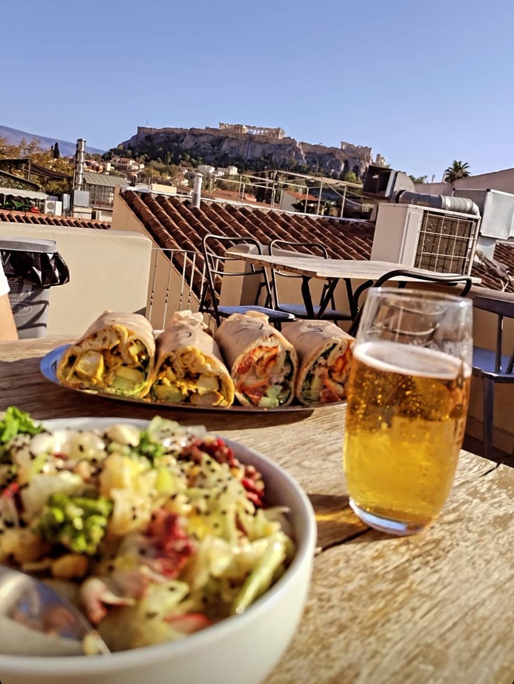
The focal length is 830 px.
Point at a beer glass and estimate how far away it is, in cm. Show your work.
Position in the image: (407, 407)
Opposite edges: (391, 532), (420, 292)
Span in the image = sqrt((420 - 391)^2 + (532 - 292)^2) = 242 px
Physical span ≈ 16.3 cm
Depth = focal length * physical span / span in the image = 830 * 16.3 / 242 = 55.9 cm
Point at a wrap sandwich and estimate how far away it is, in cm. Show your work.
Position in the image: (111, 356)
Opposite edges: (58, 379), (154, 338)
Span in the image = sqrt((154 - 58)^2 + (379 - 338)^2) = 104 px
Physical span ≈ 8.4 cm
Depth = focal length * physical span / span in the image = 830 * 8.4 / 104 = 67.0 cm
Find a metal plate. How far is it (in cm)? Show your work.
Position in the image: (235, 408)
Opposite edges: (40, 369), (343, 402)
Span in the image = sqrt((343 - 40)^2 + (402 - 369)^2) = 305 px
Physical span ≈ 24.6 cm
Depth = focal length * physical span / span in the image = 830 * 24.6 / 305 = 66.9 cm
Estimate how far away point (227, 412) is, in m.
0.657
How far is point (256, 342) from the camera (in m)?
0.700
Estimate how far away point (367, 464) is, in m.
0.561
